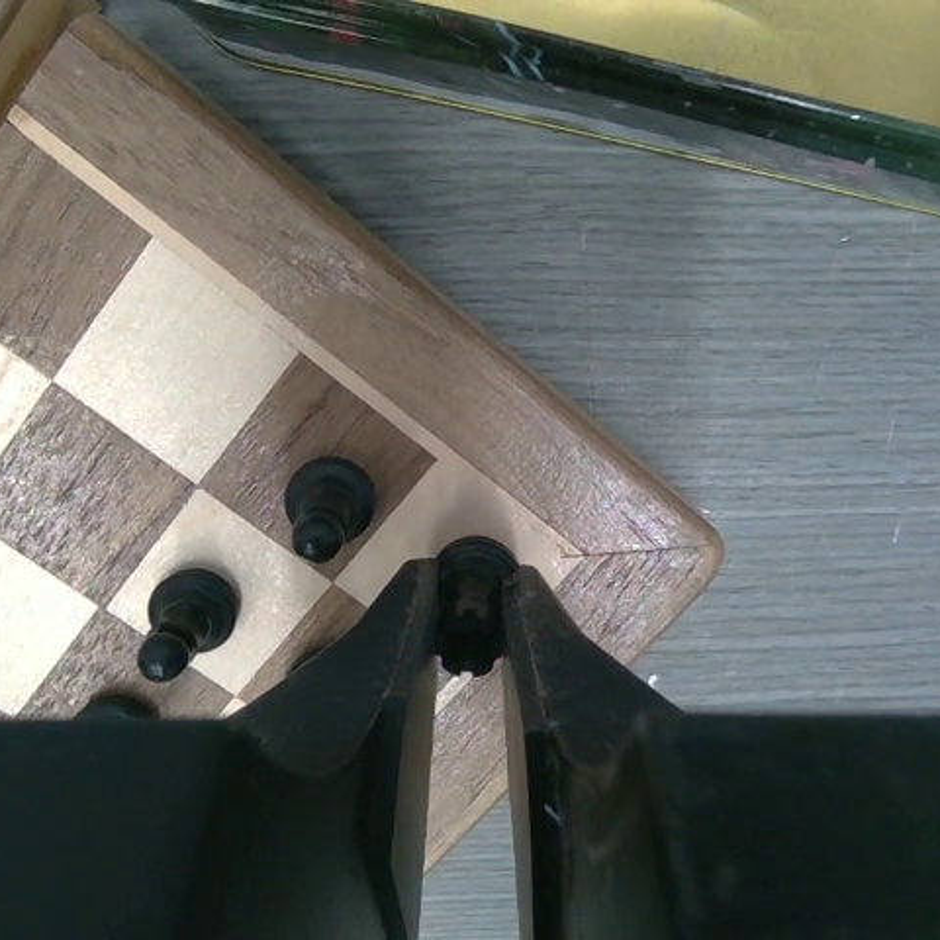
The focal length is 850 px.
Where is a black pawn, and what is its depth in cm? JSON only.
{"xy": [329, 490], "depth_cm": 14.2}
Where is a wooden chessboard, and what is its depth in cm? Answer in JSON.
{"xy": [155, 333], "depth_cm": 14.2}
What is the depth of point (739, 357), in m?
0.173
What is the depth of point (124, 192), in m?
0.135
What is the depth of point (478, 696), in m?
0.165
